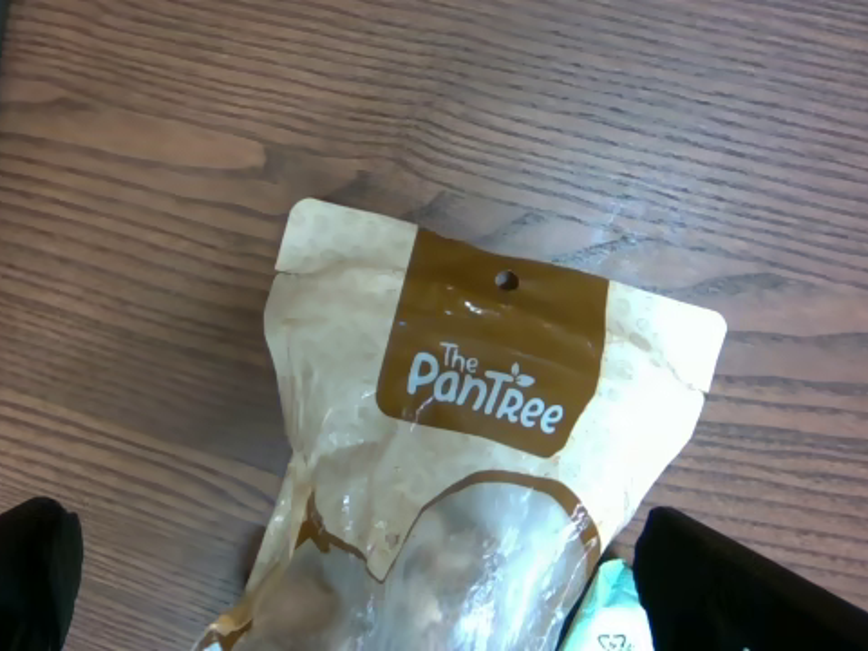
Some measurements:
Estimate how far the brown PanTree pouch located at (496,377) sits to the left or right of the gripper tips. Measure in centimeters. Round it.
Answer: right by 5 cm
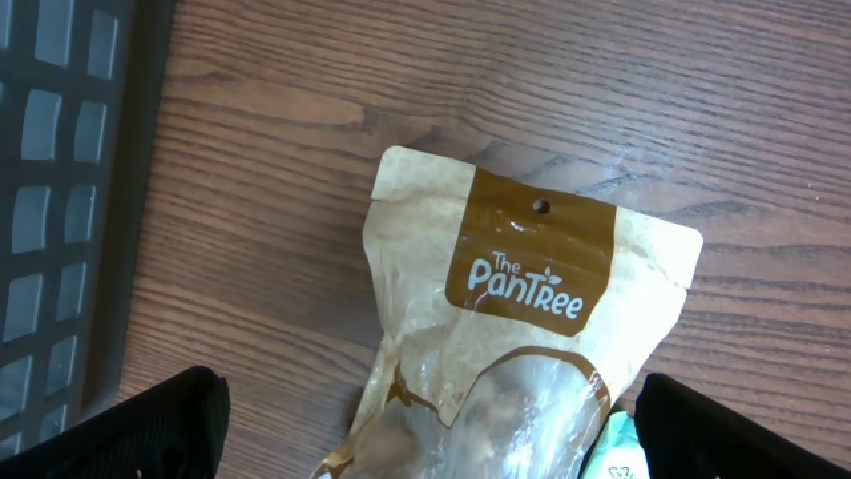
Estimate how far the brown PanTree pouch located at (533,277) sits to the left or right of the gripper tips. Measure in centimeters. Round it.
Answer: right by 5 cm
